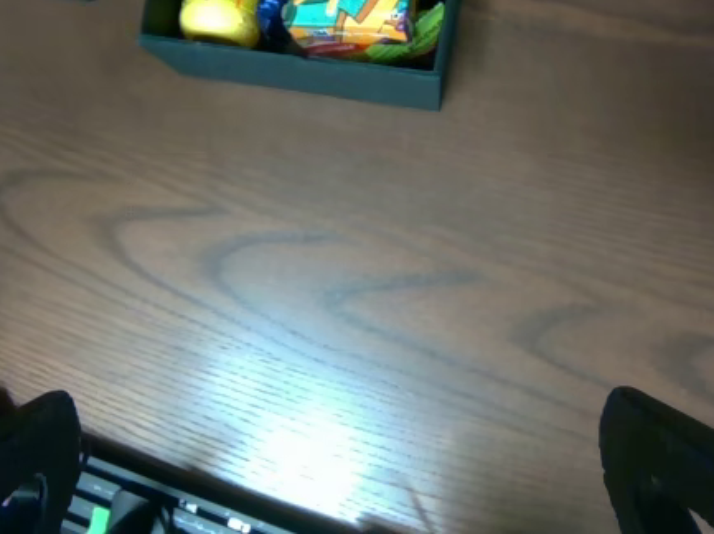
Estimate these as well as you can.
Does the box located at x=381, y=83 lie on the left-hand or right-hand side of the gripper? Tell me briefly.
Horizontally, the box located at x=381, y=83 is offset from the gripper to the right.

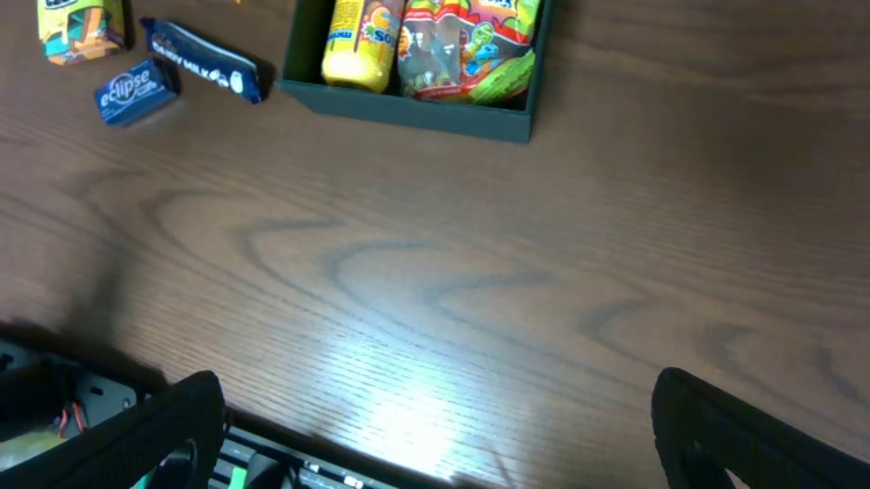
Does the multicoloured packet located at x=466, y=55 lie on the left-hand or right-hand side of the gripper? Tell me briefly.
Horizontally, the multicoloured packet located at x=466, y=55 is offset from the gripper to the right.

